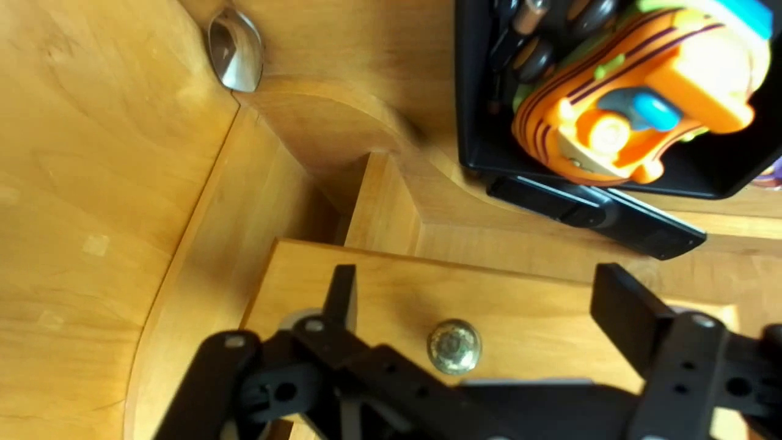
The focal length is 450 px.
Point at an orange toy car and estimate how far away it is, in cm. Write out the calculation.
Location: (635, 104)
Opposite edges: (601, 35), (683, 140)
Size in the image = √((683 − 601)² + (140 − 35)²) = 133 px
Actual size ≈ 6.4 cm
Distance = focal length × actual size / size in the image = 450 × 6.4 / 133 = 21.7 cm
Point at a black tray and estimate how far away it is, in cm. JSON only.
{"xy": [467, 140], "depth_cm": 28.7}
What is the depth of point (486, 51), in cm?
24.7
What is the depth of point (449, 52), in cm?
27.9
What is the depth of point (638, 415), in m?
0.076
